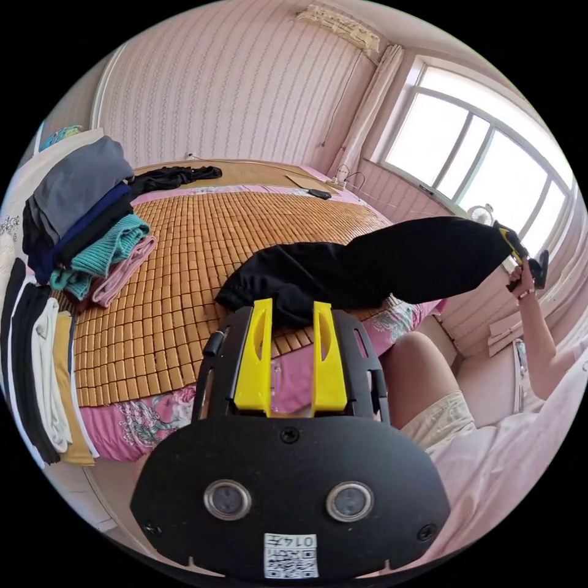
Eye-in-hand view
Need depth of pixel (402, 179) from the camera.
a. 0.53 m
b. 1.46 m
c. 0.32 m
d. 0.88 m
b
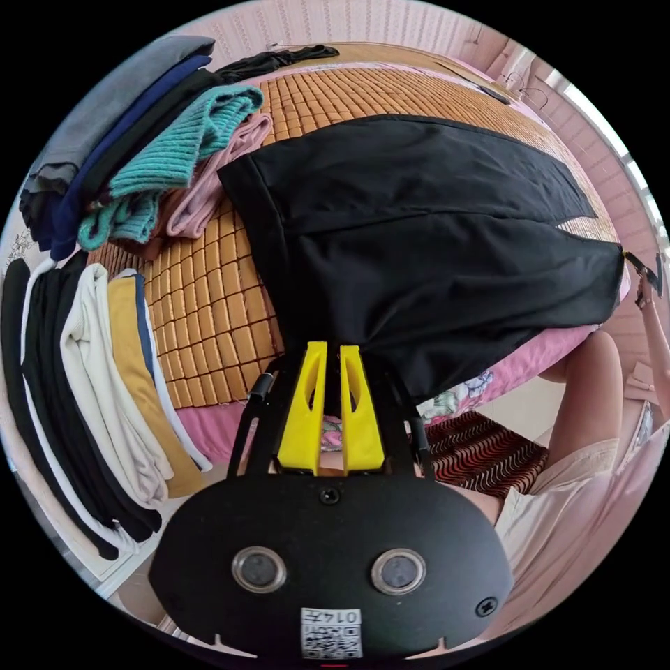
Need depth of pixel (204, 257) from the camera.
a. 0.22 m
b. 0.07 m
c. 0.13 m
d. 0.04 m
a
